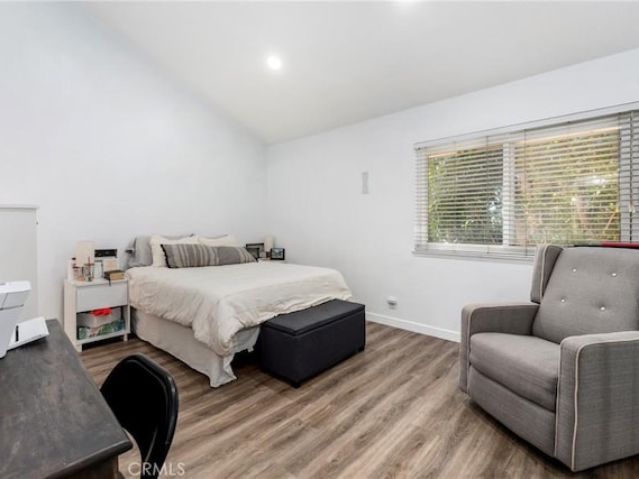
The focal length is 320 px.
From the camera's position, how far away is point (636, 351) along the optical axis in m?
1.40

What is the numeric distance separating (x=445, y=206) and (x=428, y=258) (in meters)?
0.53

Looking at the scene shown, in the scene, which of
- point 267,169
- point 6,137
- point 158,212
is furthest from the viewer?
point 267,169

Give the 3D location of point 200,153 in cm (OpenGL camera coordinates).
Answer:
(-149, 109, -411)

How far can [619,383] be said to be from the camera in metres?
1.38

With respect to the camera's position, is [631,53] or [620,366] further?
[631,53]

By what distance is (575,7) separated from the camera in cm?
201

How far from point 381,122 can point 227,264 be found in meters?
2.33

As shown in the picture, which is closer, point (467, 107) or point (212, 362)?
point (212, 362)

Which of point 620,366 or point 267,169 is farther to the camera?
point 267,169

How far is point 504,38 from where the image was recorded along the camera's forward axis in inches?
91.2

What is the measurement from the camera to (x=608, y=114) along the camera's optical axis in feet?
7.41

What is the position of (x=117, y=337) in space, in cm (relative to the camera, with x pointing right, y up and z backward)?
(-197, -95, -321)

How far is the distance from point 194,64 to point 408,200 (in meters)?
2.71

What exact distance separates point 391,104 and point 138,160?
2780mm

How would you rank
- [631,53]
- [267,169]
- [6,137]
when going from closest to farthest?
[631,53], [6,137], [267,169]

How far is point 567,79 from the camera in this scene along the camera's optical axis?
2422mm

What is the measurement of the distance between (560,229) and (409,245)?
128cm

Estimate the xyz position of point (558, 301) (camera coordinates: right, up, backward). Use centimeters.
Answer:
(149, -38, -197)

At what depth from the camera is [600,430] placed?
1.38 meters

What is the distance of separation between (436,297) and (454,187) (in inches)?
42.6

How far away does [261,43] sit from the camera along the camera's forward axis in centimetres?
295

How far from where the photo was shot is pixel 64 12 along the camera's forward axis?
3.10 m
